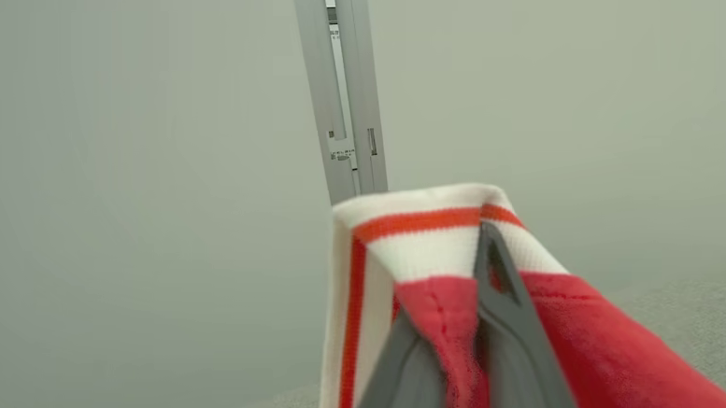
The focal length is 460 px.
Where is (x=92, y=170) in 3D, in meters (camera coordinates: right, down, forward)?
(-0.281, -0.035, 0.538)

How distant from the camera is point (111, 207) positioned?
551mm

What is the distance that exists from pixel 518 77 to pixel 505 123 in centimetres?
6.2

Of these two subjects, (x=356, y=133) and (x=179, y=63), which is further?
(x=356, y=133)

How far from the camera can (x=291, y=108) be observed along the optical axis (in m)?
0.551

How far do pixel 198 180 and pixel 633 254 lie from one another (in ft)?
2.203

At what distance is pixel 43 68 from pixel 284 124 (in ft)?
0.754

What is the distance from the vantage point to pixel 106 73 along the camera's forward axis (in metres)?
0.511

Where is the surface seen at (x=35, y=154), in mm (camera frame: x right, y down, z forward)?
(-328, -50, 523)

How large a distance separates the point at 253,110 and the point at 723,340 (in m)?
0.508

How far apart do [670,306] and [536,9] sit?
40.1 centimetres

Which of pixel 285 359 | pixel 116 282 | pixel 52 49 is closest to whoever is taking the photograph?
pixel 52 49

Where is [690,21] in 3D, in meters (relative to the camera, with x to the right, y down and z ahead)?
(0.482, -0.275, 0.602)

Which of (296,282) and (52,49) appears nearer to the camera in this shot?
(52,49)

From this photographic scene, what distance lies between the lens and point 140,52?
51.0 cm

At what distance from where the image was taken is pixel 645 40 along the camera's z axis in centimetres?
60.0

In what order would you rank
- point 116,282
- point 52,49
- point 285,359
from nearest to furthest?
point 52,49 < point 116,282 < point 285,359

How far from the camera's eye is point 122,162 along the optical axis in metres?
0.540

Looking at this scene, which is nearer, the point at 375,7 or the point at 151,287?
the point at 375,7

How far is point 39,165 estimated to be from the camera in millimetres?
527

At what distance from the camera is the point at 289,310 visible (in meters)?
0.628

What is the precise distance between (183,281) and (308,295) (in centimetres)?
14.8

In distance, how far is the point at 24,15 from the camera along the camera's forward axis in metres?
0.484
